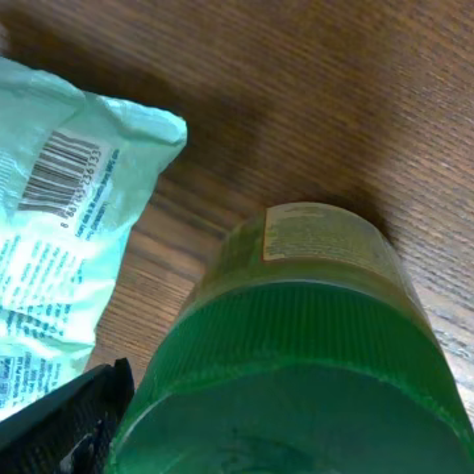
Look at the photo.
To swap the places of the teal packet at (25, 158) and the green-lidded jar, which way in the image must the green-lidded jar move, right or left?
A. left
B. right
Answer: A
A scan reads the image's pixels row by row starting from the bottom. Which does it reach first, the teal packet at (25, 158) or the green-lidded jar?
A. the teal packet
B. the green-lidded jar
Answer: B
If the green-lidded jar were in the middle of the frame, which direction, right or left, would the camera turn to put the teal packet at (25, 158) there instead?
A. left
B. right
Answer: A
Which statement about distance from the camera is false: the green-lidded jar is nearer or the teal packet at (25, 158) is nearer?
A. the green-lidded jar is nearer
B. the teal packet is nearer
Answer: B
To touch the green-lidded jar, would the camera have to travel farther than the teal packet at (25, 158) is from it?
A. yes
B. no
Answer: B
